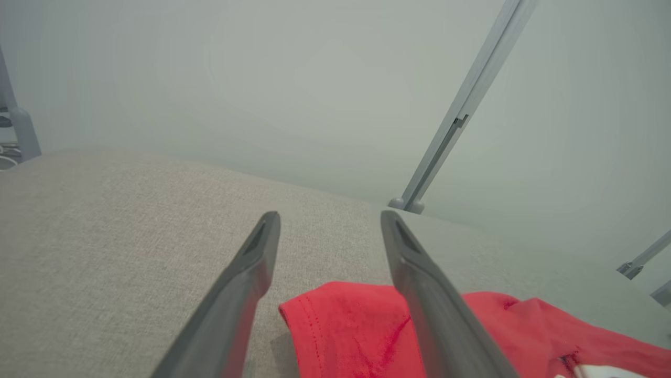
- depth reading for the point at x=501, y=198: 0.767 metres
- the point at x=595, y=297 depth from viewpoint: 0.370 metres
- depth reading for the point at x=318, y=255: 0.268 metres
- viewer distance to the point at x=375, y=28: 0.509 metres
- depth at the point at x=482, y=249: 0.386 metres
